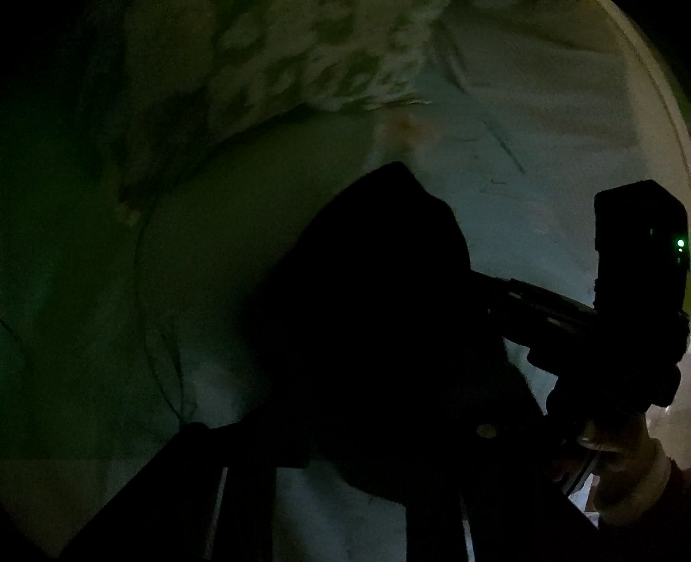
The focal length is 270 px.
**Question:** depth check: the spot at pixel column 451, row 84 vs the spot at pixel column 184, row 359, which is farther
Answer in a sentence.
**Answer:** Of the spot at pixel column 451, row 84 and the spot at pixel column 184, row 359, the one sitting further away is the spot at pixel column 451, row 84.

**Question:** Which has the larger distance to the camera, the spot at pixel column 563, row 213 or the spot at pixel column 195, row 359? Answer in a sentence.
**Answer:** Depth comparison of the spot at pixel column 563, row 213 and the spot at pixel column 195, row 359: the farther is the spot at pixel column 563, row 213.

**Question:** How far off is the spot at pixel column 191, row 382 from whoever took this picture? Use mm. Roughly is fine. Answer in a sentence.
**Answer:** Looking through the camera, the spot at pixel column 191, row 382 is about 117 mm away.

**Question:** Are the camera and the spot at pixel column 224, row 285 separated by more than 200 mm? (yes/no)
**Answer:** no

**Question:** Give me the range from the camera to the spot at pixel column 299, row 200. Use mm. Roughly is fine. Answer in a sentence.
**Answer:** The depth of the spot at pixel column 299, row 200 is 181 mm.

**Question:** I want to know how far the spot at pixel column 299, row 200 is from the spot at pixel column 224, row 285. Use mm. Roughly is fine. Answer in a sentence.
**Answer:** Measured point to point, the spot at pixel column 299, row 200 and the spot at pixel column 224, row 285 are 81 mm apart.

